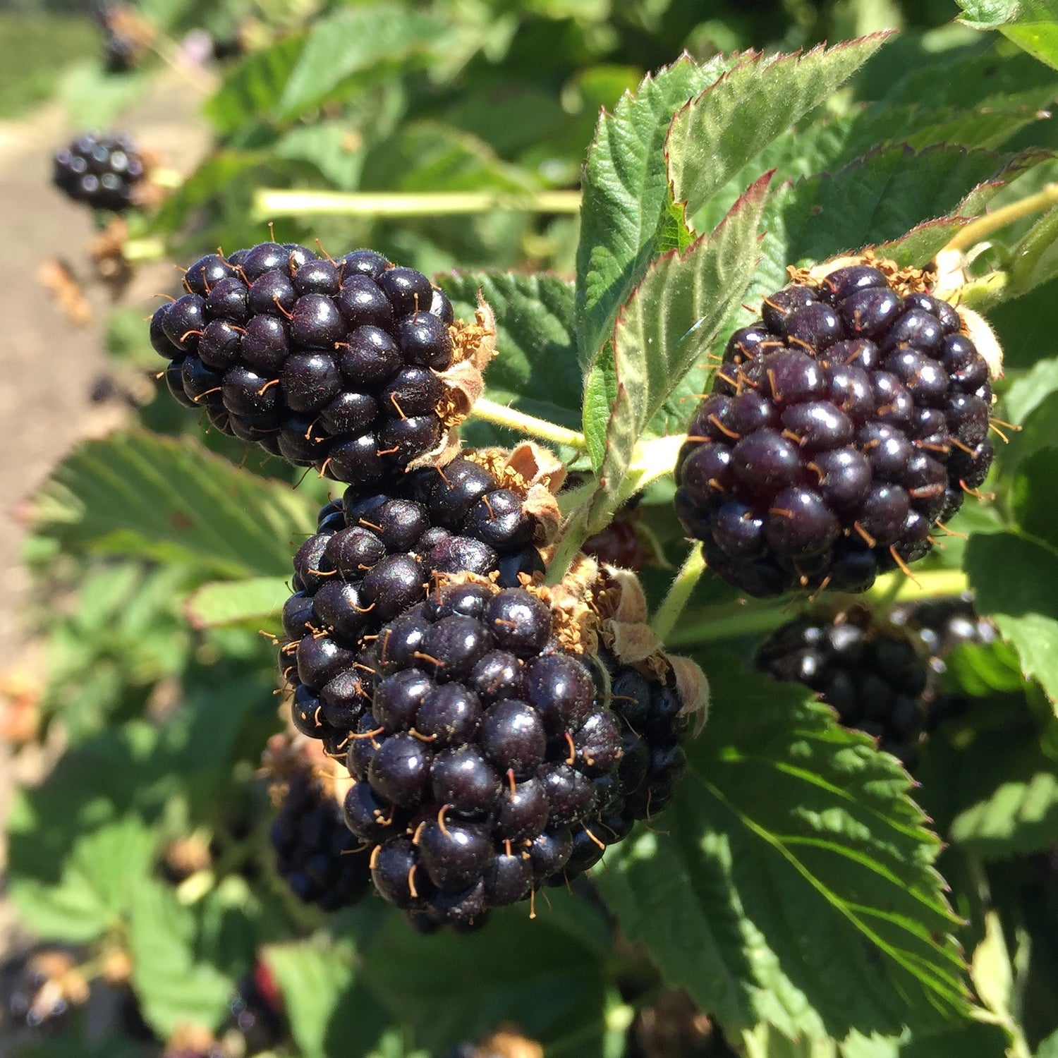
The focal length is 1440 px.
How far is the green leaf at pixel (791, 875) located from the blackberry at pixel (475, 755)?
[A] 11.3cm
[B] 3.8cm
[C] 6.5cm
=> [B] 3.8cm
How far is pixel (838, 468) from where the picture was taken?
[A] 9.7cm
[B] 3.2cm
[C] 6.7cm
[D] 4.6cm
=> [A] 9.7cm
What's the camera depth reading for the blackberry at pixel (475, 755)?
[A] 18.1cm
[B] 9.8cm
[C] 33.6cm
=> [B] 9.8cm
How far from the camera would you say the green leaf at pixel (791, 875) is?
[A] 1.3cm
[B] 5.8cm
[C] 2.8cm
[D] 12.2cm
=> [D] 12.2cm
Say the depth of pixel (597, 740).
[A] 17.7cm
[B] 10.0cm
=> [B] 10.0cm
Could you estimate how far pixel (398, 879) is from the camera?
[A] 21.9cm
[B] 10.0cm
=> [B] 10.0cm
